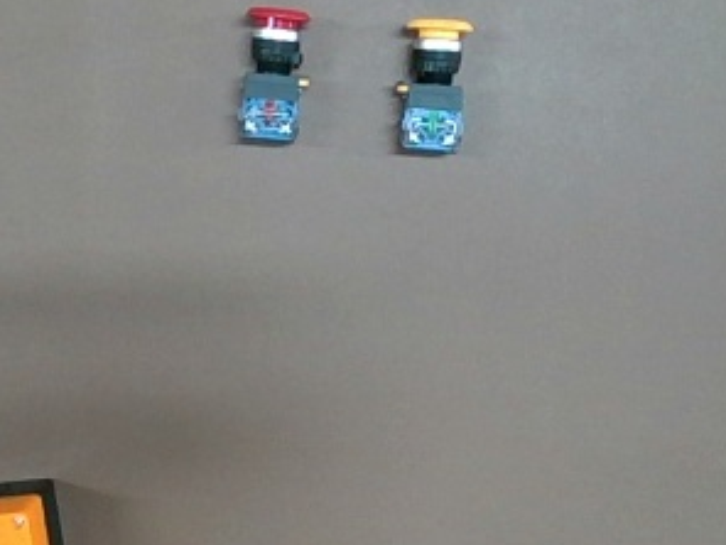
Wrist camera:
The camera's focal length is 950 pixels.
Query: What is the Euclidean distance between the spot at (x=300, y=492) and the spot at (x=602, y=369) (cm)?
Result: They're about 21.2 centimeters apart.
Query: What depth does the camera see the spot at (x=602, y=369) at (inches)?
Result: Roughly 24.7 inches from the viewpoint.
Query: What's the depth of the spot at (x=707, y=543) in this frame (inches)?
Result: I'd say 25.5 inches.
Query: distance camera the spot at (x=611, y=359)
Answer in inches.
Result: Estimated at 24.7 inches.
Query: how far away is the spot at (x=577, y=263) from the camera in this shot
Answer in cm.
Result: 61.7 centimeters or so.
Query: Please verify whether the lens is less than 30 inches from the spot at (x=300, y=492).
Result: yes
